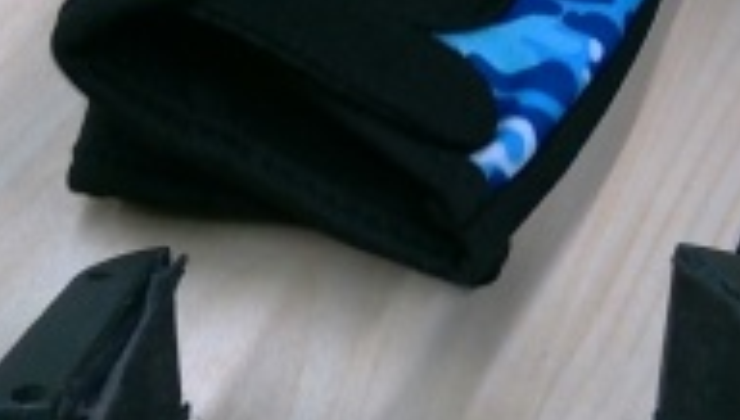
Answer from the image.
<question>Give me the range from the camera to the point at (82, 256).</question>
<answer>5.2 inches</answer>
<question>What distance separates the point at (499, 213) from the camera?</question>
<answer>5.1 inches</answer>
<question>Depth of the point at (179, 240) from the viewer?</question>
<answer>5.3 inches</answer>
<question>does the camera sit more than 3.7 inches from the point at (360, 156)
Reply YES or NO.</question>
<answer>YES</answer>
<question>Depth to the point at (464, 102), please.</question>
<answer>4.8 inches</answer>
